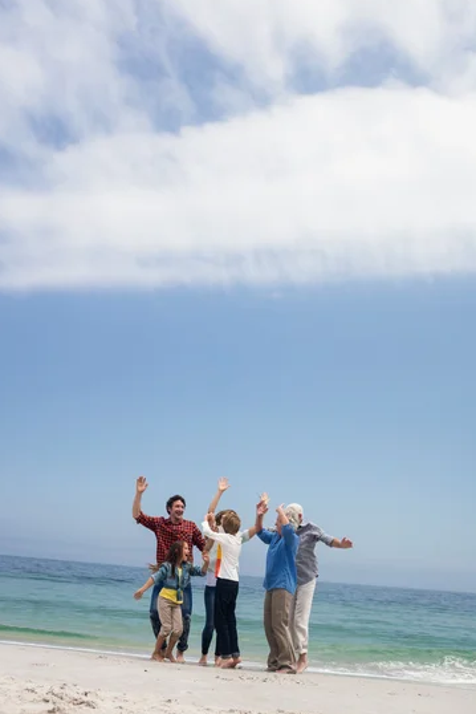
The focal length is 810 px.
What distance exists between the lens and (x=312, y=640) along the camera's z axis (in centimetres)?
1619

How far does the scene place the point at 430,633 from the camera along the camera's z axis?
2108cm

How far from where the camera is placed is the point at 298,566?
887 cm

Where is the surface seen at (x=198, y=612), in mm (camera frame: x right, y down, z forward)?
(-1011, 6505, 20569)

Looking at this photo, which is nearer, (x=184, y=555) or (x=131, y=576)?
(x=184, y=555)

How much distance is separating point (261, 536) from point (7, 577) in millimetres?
27396

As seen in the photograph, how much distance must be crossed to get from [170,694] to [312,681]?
6.56ft

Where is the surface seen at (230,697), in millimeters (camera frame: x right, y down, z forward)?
(-65, 2782, 6602)

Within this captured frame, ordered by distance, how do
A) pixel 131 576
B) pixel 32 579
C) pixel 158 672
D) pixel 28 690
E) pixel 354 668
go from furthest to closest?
pixel 131 576
pixel 32 579
pixel 354 668
pixel 158 672
pixel 28 690

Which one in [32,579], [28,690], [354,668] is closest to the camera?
[28,690]

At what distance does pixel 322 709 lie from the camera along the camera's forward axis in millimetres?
6469

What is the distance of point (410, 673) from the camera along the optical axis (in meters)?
12.1

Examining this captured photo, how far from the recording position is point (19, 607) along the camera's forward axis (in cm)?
1984

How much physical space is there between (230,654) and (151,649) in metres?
3.82

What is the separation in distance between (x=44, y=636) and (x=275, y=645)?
5.94 meters

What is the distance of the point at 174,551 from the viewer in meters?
8.46

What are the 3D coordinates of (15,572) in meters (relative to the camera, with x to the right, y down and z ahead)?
(-10.98, 10.65, 39.90)

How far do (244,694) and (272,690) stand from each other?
416mm

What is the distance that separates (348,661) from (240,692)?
257 inches

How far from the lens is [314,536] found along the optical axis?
8.90m

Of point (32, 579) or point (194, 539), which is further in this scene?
point (32, 579)

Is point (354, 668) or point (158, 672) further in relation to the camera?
point (354, 668)

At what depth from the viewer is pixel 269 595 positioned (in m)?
8.48
